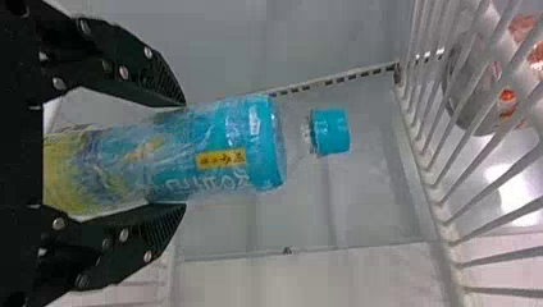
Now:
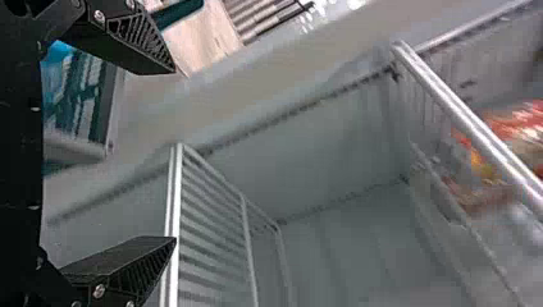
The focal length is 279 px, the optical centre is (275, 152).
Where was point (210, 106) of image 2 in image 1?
out of view
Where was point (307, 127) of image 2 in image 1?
out of view
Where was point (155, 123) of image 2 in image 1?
out of view
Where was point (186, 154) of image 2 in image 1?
out of view
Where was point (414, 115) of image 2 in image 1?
out of view
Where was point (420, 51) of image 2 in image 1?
out of view
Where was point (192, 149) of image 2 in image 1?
out of view
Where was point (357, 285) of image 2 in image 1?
[278, 225]
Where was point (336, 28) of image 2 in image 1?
out of view
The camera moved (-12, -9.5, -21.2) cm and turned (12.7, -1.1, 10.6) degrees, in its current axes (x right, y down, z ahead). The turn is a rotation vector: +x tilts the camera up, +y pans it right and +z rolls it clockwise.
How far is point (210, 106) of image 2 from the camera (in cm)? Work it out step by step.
Match in image 1: out of view, so can't triangulate
Depth ≈ 33.7 cm
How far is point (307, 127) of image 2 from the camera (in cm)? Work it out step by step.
Match in image 1: out of view, so can't triangulate
Depth ≈ 39.1 cm
